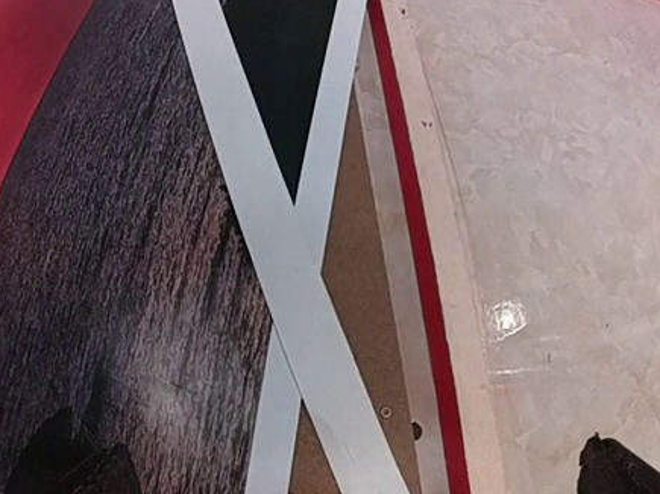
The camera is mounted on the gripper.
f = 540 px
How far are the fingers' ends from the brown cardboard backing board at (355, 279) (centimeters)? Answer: 13.7
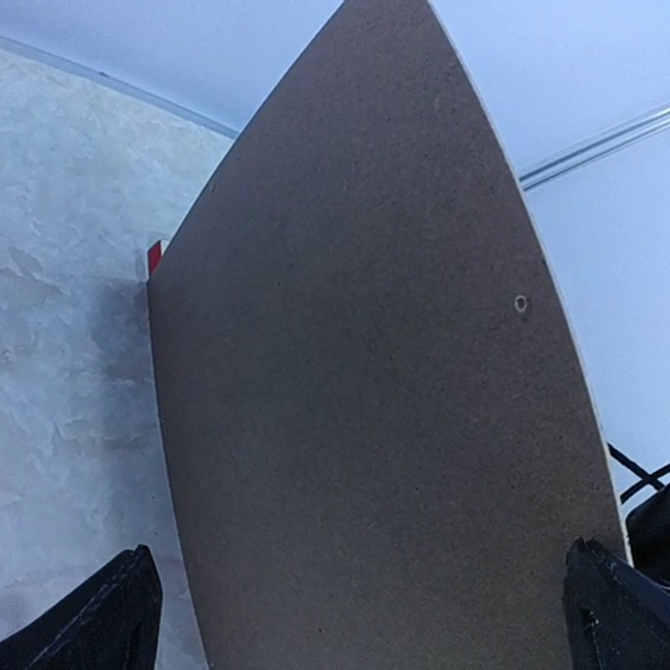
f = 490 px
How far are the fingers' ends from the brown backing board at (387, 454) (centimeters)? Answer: 6.0
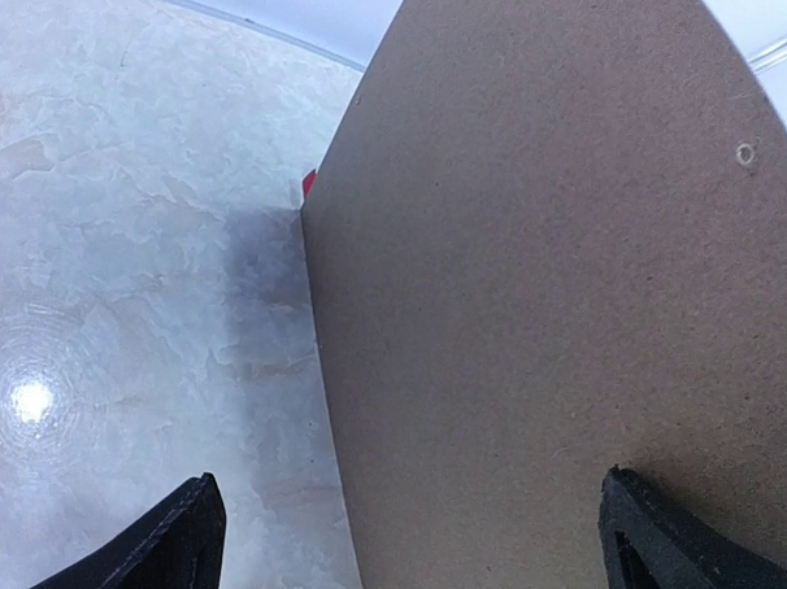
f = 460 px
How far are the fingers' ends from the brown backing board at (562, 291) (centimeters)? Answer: 6.6
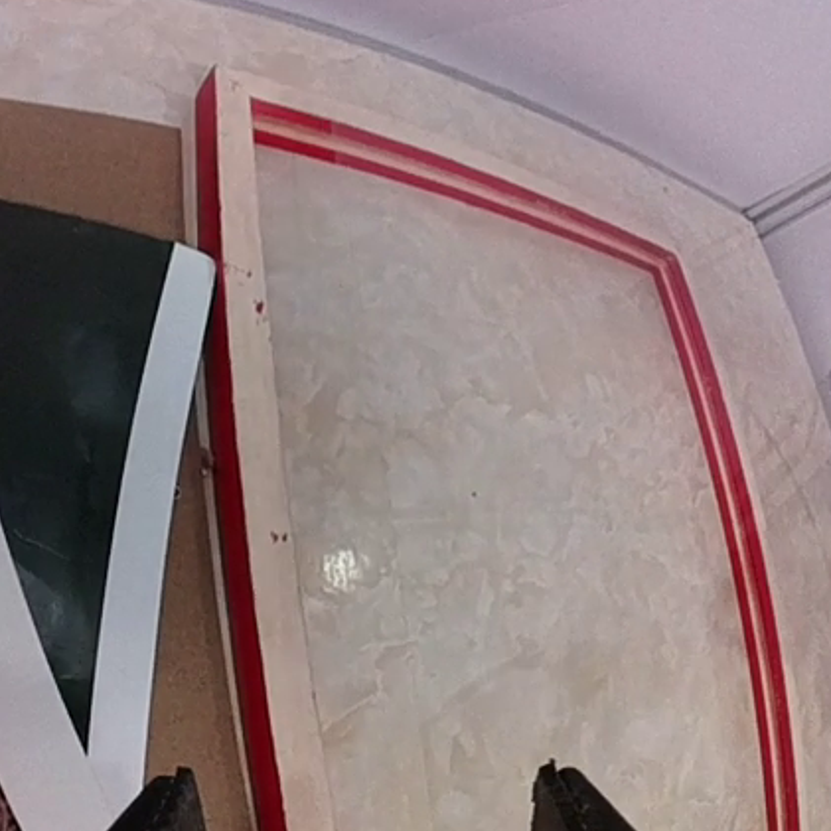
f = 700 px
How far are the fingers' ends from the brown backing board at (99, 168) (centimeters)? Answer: 22.2
